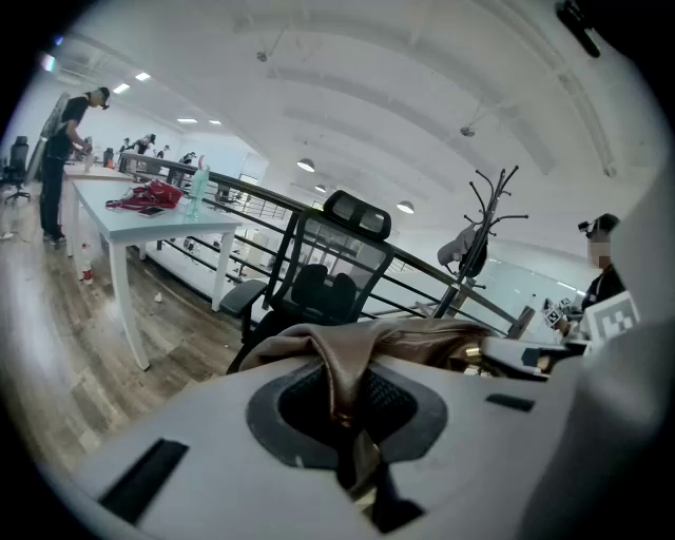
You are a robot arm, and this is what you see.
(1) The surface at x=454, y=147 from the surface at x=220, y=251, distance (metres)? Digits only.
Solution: 4.265
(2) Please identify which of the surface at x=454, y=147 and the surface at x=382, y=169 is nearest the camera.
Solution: surface at x=454, y=147
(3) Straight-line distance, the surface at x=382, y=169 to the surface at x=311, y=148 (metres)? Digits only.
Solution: 2.162
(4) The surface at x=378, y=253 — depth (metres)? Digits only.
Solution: 0.798
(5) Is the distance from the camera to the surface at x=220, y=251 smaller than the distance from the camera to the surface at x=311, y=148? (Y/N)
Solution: Y
